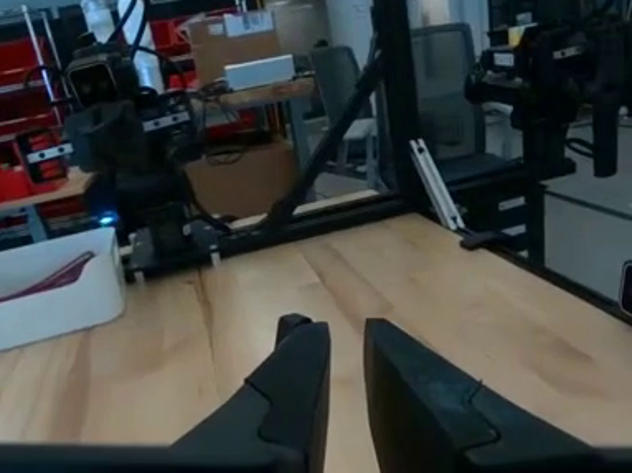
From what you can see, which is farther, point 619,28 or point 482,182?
point 482,182

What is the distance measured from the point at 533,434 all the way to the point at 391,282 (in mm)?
532

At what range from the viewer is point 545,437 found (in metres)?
0.061

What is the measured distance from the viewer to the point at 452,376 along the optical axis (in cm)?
7.8

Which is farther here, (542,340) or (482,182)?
(482,182)

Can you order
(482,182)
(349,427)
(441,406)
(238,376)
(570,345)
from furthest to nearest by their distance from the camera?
(482,182), (238,376), (570,345), (349,427), (441,406)

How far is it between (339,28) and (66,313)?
14.679ft

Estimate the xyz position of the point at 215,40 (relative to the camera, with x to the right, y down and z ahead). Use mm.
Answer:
(-444, -861, 2362)

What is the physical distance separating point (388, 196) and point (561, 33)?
0.320 meters

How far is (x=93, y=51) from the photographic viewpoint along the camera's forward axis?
0.553 meters

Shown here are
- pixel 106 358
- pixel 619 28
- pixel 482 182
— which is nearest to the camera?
pixel 106 358

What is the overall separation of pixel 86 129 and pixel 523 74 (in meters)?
0.630

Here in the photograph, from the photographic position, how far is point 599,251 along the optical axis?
2.336 m

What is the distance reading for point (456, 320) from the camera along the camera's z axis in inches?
19.18

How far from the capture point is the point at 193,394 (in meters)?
0.442

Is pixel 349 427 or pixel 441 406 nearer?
pixel 441 406

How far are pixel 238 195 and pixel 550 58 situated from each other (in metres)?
1.719

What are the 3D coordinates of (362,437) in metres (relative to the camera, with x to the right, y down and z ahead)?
(0.030, 0.133, 0.349)

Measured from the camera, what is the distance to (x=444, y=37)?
7.370ft

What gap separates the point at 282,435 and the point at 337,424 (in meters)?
0.324

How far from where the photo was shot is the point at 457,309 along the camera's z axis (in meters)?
0.507

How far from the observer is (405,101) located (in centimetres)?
75.9

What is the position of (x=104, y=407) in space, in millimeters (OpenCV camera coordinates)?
(-180, 146, 445)
